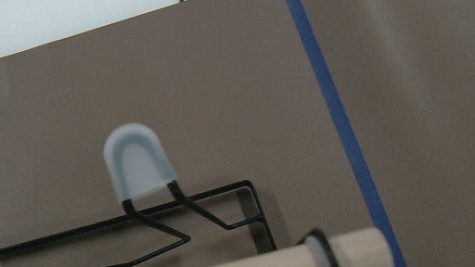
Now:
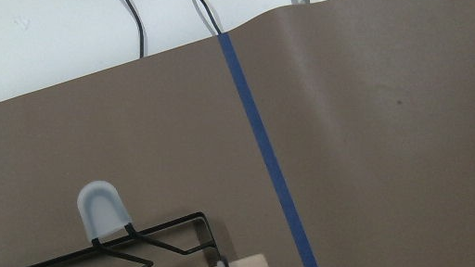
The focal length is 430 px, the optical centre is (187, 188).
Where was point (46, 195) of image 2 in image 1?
[71, 156]
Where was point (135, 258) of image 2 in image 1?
[172, 230]
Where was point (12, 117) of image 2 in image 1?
[36, 68]
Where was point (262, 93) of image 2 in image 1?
[328, 40]
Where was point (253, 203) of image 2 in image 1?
[314, 172]
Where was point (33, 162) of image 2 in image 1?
[58, 119]
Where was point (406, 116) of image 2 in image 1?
out of view
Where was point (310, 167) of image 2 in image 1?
[386, 130]
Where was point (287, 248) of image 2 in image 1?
[355, 228]
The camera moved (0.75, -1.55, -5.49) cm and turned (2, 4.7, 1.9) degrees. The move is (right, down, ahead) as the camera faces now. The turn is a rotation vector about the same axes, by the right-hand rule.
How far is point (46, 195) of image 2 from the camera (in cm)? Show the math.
Same point in image 1: (71, 156)
Lens distortion: small
Without the rotation = (71, 156) rotated by (-2, -4.7, -1.9) degrees = (32, 175)
Parallax in y = 175 − 195 = -20 px
Pixels from centre = 175 − 188 = -13 px
Depth = (focal length × move down − pixels from centre × move ahead) ÷ parallax = (430 × (-1.55) − (-13) × (-5.49)) ÷ (-20) = (-666.5 − 71.37) ÷ (-20) = -737.87 ÷ (-20) = 36.9 cm
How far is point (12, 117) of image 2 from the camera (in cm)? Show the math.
Same point in image 1: (36, 68)
Lens distortion: small
Without the rotation = (36, 68) rotated by (-2, -4.7, -1.9) degrees = (-7, 86)
Parallax in y = 86 − 117 = -31 px
Pixels from centre = 86 − 188 = -102 px
Depth = (focal length × move down − pixels from centre × move ahead) ÷ parallax = (430 × (-1.55) − (-102) × (-5.49)) ÷ (-31) = (-666.5 − 559.98) ÷ (-31) = -1226.48 ÷ (-31) = 39.6 cm
